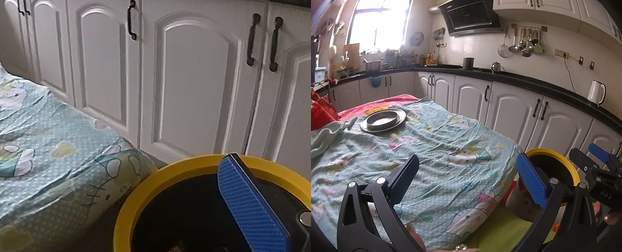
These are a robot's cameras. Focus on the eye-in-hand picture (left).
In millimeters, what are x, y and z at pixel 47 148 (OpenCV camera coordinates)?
(-130, 30, 340)

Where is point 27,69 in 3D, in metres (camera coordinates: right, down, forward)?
(-0.719, -0.306, 1.512)

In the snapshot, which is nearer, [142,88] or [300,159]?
[300,159]

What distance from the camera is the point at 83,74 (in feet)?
3.832

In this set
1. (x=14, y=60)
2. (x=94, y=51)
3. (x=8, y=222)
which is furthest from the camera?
(x=14, y=60)

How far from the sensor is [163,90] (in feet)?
3.007

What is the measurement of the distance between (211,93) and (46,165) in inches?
22.81

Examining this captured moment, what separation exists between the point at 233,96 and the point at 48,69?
958mm

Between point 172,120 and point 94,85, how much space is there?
1.282 ft

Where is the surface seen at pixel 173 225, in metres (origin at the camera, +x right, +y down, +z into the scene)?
(0.031, 0.152, 0.425)

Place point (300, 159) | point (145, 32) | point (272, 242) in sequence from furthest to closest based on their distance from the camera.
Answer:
1. point (145, 32)
2. point (300, 159)
3. point (272, 242)

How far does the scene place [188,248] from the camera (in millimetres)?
462

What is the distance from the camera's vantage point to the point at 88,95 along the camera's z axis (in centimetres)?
120.1

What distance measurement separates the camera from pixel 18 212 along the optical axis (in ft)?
0.809

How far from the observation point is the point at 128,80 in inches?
39.46

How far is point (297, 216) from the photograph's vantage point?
81mm

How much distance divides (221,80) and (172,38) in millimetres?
188

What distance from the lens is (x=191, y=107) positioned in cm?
86.9

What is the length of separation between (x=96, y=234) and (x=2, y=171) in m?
0.131

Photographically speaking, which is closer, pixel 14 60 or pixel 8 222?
pixel 8 222

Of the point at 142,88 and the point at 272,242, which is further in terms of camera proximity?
the point at 142,88

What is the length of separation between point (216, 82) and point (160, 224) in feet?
1.572

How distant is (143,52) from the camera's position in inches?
35.51
